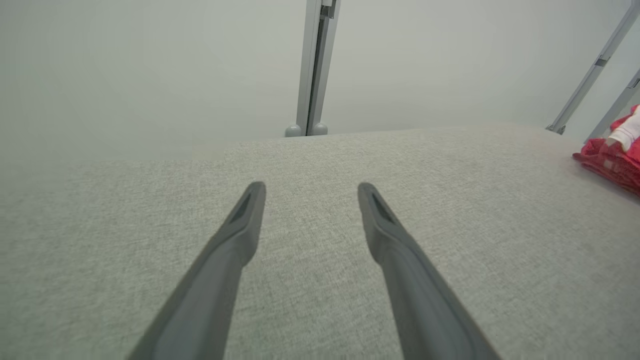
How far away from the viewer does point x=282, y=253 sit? Roughly 5.7 in
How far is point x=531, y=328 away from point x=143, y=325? Roughly 7.5 in
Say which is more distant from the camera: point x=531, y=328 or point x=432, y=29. Point x=432, y=29
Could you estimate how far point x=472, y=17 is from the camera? Roughly 22.6 in
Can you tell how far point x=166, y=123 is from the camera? Roughly 18.7 in
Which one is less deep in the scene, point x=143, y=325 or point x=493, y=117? Point x=143, y=325
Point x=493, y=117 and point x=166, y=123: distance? Roughly 38.0 in
